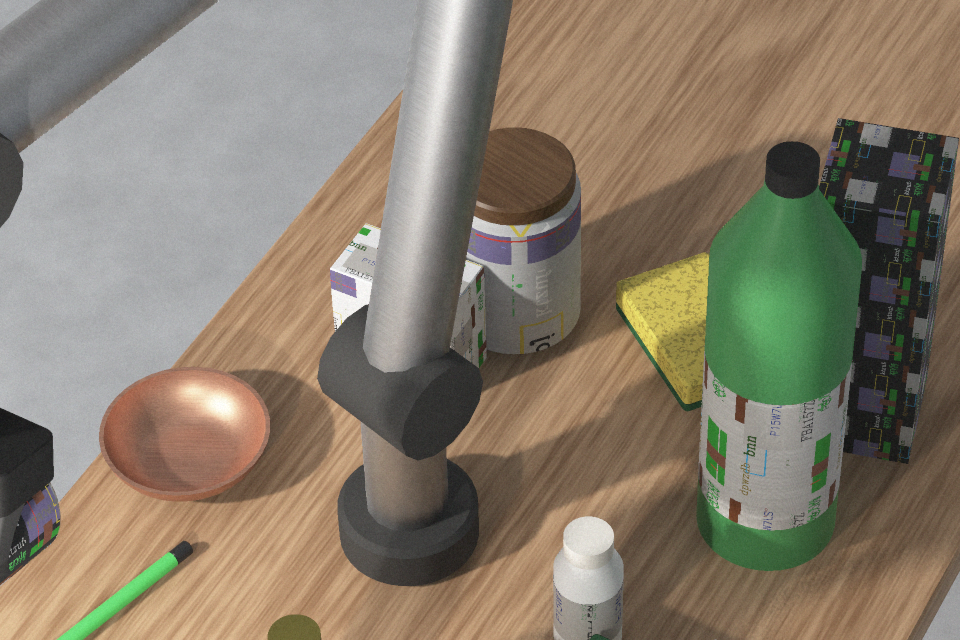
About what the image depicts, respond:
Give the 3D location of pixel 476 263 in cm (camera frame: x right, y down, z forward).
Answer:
(-0.2, -3.7, 187.7)

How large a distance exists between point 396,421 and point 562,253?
24.0 centimetres

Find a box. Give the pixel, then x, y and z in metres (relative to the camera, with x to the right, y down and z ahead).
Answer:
[898,273], at (0.252, -0.028, 1.746)

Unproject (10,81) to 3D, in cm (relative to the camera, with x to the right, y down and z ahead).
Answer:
(-21.8, -11.1, 134.6)

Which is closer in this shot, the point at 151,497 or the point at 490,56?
the point at 490,56

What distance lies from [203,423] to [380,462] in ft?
0.63

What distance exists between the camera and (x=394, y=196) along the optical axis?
5.363ft

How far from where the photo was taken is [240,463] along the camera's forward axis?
6.135ft

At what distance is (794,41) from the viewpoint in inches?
84.78

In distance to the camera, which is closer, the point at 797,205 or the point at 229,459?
the point at 797,205

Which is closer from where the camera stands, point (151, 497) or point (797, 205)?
point (797, 205)

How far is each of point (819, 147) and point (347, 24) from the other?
4.973 feet

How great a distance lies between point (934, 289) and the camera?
5.883ft

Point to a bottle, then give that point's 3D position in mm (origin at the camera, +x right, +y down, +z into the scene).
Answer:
(588, 583), at (64, 156, 1713)

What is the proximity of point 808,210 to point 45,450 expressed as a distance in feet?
1.51

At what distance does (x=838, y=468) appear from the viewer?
1.78 m

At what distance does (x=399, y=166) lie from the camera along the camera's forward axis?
1622 millimetres

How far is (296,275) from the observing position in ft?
6.55

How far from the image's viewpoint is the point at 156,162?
11.006 feet
